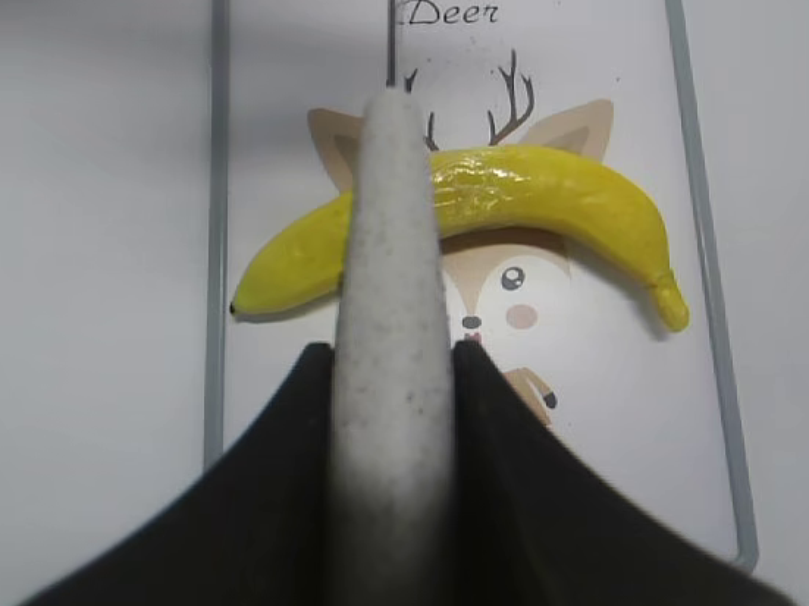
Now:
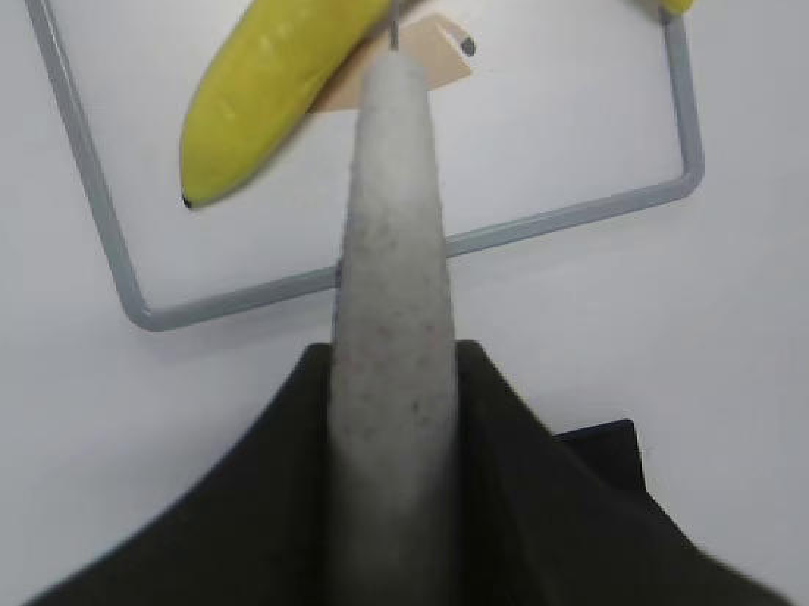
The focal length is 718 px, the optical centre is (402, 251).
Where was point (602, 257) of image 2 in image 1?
hidden
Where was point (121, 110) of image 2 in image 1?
[252, 371]
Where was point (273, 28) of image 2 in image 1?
hidden
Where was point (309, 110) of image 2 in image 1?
hidden
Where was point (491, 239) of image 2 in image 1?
hidden
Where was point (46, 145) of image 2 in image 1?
[181, 388]
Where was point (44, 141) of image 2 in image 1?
[181, 384]
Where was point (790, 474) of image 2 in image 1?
out of view
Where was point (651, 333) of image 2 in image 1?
out of view
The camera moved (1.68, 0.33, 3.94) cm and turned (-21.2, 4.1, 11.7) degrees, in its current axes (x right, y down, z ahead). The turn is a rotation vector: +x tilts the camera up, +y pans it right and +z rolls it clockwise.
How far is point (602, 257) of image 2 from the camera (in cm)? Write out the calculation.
Match in image 1: hidden, so can't triangulate
Depth ≈ 29.0 cm
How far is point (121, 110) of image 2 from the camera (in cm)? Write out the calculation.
Match in image 1: (252, 371)
Lens distortion: small
Corrected for the turn = (252, 371) rotated by (21.2, -4.1, -11.7) degrees = (198, 138)
Parallax in x = 198 − 121 = 77 px
Pixels from centre = 198 − 402 = -204 px
Depth = (focal length × move right − pixels from centre × move ahead) ÷ parallax = (718 × 1.68 − (-204) × 3.94) ÷ 77 = (1206.24 − (-803.76)) ÷ 77 = 2010 ÷ 77 = 26.1 cm
